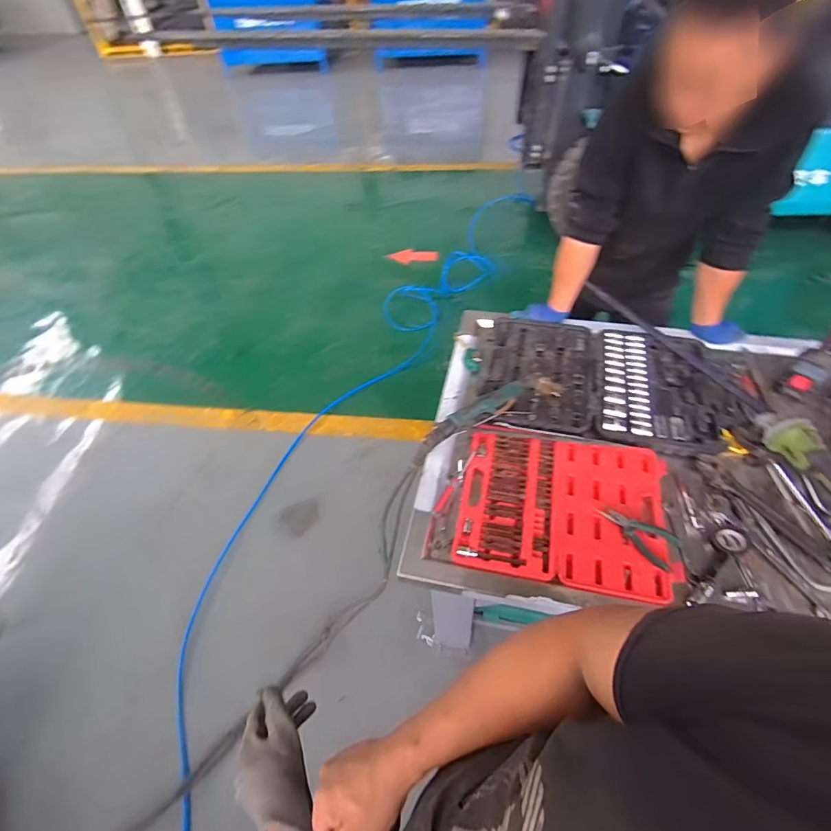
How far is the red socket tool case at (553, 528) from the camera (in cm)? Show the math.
Edge pixels: (454, 527), (683, 566)
Actual size across the line of sight ≈ 44.0 cm
Size in the image = √((683 - 454)² + (566 - 527)²) = 232 px
Focal length ≈ 450 px
Depth = focal length × actual size / size in the image = 450 × 44.0 / 232 = 85.3 cm
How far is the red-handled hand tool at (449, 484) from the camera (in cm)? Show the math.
Edge pixels: (459, 458), (442, 513)
Actual size across the line of sight ≈ 11.8 cm
Size in the image = √((459 - 442)² + (513 - 458)²) = 58 px
Depth = focal length × actual size / size in the image = 450 × 11.8 / 58 = 91.6 cm
